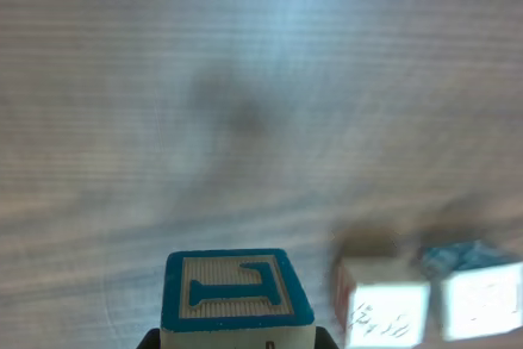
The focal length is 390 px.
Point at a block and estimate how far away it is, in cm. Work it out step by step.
Pixel: (236, 310)
Edges: (161, 338), (313, 338)
Size in pixels = 313 - 161 = 152 px
Physical size ≈ 3.0 cm
Distance = focal length × physical size / size in pixels = 390 × 3.0 / 152 = 7.7 cm
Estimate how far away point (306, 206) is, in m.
0.178
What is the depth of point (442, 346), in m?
0.197
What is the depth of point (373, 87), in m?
0.163
